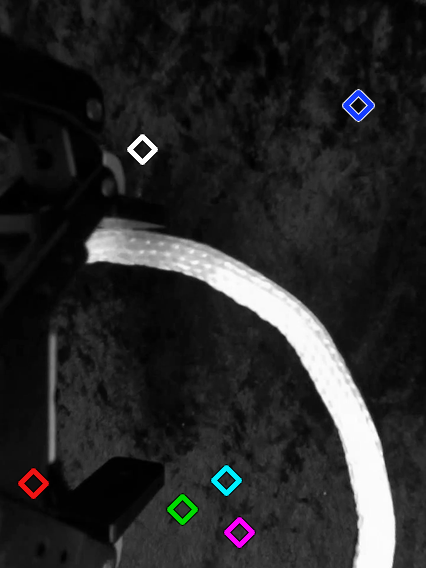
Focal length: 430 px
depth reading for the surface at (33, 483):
0.092 m
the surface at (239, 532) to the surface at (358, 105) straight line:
0.179 m
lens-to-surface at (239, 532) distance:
0.192 m
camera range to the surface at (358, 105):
0.152 m
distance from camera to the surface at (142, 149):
0.170 m
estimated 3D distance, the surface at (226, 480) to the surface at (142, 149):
0.142 m
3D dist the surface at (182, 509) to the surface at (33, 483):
0.120 m
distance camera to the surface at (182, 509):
0.195 m
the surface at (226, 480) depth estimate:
0.189 m
